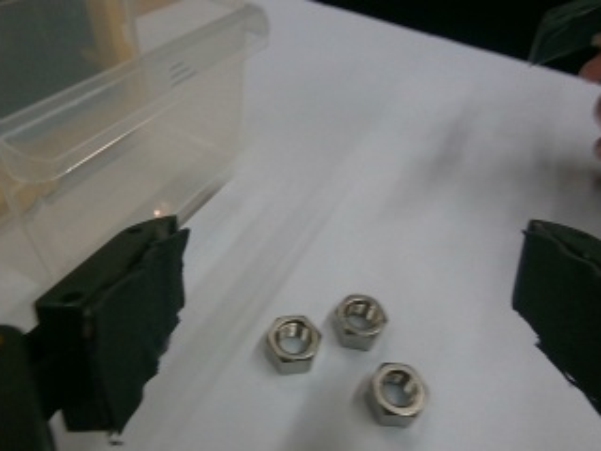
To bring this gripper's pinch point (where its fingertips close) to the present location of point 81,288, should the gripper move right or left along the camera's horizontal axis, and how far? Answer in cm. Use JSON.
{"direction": "left", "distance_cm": 5.0}

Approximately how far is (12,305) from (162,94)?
0.383 ft

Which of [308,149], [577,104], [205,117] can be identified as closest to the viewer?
[205,117]

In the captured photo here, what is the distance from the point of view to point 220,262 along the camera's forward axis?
0.665ft

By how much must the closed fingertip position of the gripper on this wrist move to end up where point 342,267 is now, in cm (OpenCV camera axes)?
(0.9, 1.4, 9.4)

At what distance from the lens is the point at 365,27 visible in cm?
42.9

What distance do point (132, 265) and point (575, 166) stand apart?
12.57 inches

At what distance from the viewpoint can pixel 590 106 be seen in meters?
0.36

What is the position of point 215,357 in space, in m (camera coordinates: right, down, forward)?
(-0.035, 0.055, 0.169)

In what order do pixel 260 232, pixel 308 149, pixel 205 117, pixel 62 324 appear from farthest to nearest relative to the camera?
pixel 308 149 > pixel 260 232 > pixel 205 117 > pixel 62 324

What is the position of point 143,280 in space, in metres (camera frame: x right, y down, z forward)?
(-0.030, 0.010, 0.078)

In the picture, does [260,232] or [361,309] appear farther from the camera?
[260,232]

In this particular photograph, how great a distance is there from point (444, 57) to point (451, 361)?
32.4 centimetres

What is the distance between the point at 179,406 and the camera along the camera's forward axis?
0.15 metres

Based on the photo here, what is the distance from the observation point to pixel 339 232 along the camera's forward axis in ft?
0.73

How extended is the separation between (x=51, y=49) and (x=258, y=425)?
176 mm

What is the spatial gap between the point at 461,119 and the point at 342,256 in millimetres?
180

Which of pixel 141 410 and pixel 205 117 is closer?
pixel 141 410

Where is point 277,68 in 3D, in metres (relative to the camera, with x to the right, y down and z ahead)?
(-0.020, -0.133, 0.346)

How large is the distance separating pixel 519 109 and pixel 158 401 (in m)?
0.34

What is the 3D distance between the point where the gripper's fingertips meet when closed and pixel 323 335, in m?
0.08

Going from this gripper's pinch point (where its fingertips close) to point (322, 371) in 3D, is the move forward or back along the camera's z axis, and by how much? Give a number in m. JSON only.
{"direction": "forward", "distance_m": 0.057}

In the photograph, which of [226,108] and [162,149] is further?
[226,108]

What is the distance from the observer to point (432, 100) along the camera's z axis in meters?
0.34

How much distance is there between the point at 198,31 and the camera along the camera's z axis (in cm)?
14.6

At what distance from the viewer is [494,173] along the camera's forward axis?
275 millimetres

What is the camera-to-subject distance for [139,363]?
0.257 feet
